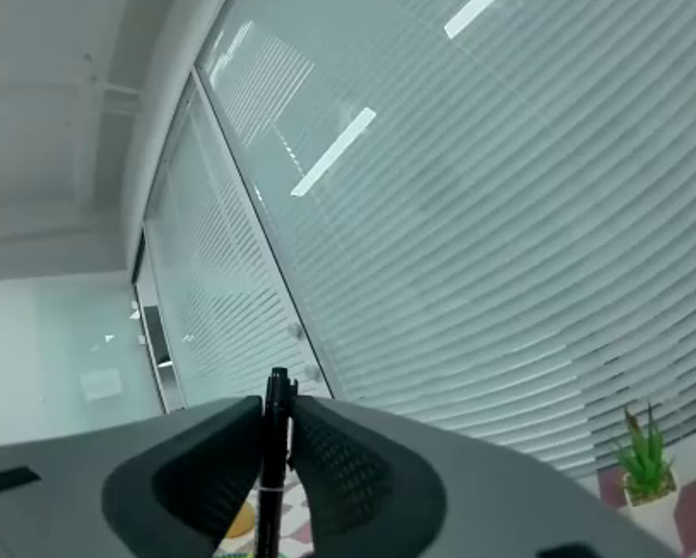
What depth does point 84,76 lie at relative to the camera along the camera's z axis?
0.932 m

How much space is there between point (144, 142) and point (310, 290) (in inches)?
67.77

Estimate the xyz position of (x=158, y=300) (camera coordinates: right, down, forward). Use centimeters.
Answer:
(-109.7, 13.4, 124.3)

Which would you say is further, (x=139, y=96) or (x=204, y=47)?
(x=139, y=96)

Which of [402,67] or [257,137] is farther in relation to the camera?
[257,137]

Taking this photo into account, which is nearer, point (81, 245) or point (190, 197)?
point (190, 197)

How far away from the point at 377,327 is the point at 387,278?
9.1 cm

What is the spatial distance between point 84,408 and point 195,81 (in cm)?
220.5

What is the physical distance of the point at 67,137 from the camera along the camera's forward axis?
1.168 meters

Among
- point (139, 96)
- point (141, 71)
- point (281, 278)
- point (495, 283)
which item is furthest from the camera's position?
point (139, 96)

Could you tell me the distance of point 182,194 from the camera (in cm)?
93.2

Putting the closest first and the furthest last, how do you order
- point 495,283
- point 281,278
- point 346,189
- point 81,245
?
1. point 495,283
2. point 346,189
3. point 281,278
4. point 81,245

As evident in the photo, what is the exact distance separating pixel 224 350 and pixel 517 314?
0.802 meters

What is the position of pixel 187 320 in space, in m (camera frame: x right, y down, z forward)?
(-0.690, 0.190, 0.972)

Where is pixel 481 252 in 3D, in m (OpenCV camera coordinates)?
(0.185, -0.035, 0.353)

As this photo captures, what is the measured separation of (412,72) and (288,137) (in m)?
0.301

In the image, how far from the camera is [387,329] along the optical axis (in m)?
0.451

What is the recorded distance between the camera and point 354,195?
1.501 ft

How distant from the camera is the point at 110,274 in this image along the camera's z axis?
1680mm

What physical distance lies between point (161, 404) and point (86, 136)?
7.892ft

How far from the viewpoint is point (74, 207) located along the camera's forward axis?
1643 mm

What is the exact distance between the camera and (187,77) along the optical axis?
798mm

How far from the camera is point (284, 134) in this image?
1.769 feet
